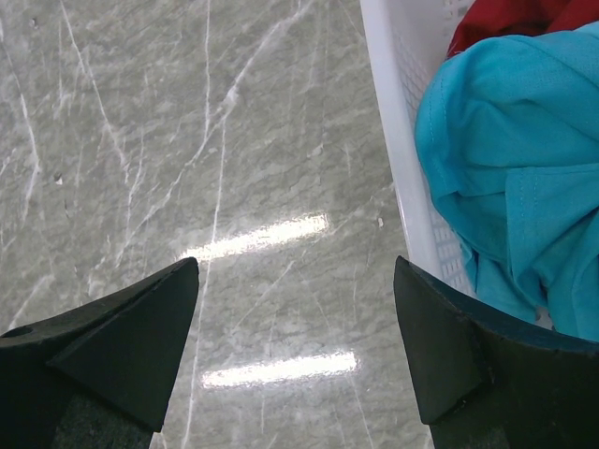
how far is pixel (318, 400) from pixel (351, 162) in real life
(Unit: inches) 8.1
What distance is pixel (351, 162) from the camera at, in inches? 12.4
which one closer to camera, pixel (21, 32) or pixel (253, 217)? pixel (253, 217)
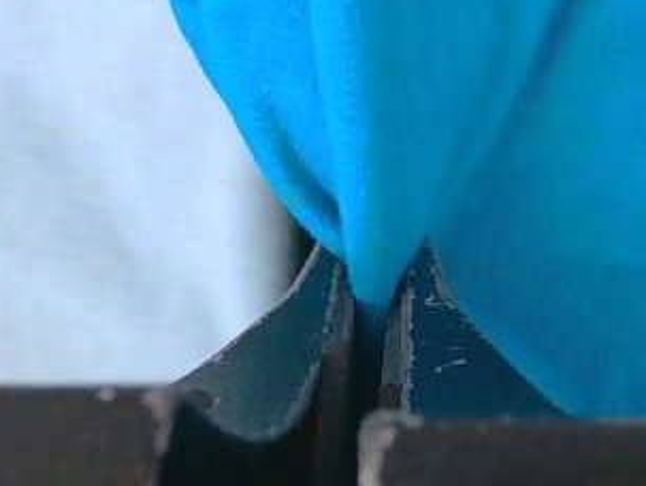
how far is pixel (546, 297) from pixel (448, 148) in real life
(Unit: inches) 1.4
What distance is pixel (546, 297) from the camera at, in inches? 5.9
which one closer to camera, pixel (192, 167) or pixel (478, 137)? pixel (478, 137)
